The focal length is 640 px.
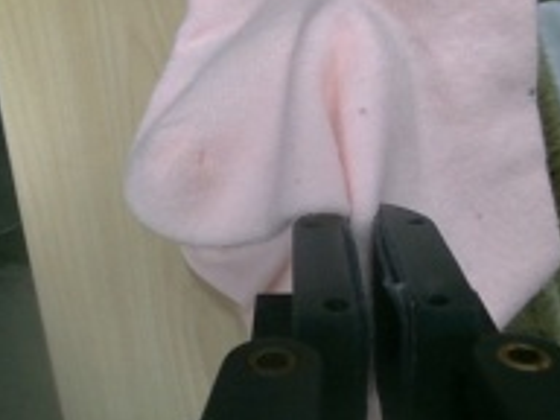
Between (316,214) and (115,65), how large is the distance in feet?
0.68

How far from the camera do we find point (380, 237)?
4.04 inches

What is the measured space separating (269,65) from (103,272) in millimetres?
175

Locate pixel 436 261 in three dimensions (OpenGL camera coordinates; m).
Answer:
(0.022, -0.007, -0.089)

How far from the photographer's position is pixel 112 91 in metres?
0.29

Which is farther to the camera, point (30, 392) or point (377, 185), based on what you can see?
point (30, 392)

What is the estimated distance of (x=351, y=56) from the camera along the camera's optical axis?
0.412 ft

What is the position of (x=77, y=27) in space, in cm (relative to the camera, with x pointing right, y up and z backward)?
(-9.5, 8.6, -30.2)

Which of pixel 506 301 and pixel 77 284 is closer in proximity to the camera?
pixel 506 301

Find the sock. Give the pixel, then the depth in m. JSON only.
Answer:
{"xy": [348, 91], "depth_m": 0.125}

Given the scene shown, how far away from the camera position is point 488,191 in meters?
0.15

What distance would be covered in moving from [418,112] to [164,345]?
179mm

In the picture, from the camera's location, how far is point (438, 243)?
0.10 meters

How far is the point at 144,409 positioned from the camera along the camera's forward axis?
0.904 ft

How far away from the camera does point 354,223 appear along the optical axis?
0.12 meters

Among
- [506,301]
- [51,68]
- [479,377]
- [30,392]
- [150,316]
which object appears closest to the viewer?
[479,377]

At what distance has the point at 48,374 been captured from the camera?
14.73 inches

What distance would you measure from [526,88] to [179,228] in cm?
8.7
